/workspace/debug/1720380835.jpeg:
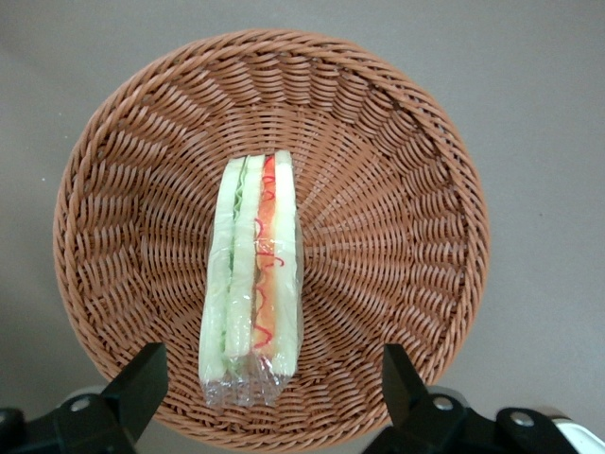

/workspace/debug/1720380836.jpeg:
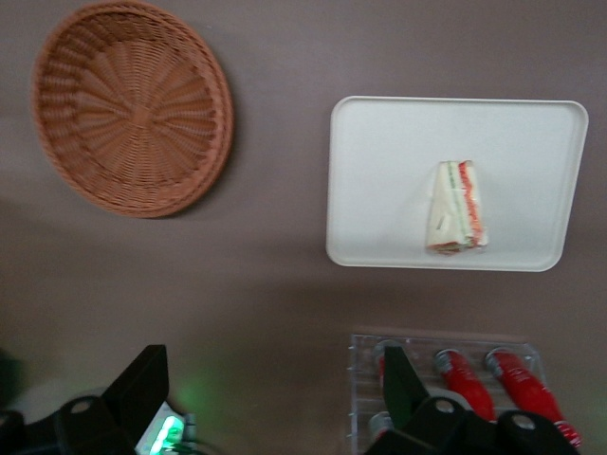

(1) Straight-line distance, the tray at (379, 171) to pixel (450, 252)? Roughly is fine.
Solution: 17 centimetres
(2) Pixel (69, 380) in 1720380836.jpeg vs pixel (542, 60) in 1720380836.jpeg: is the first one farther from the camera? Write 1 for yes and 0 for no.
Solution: 1
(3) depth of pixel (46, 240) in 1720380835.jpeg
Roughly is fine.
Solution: 29 centimetres
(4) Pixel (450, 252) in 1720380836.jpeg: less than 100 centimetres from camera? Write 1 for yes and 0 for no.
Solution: 1
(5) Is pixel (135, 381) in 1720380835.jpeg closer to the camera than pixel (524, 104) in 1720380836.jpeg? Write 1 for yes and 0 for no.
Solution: 1
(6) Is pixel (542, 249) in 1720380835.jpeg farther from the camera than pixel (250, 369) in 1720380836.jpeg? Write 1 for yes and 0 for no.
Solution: 0
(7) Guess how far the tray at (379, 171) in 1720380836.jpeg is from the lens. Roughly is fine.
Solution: 57 centimetres
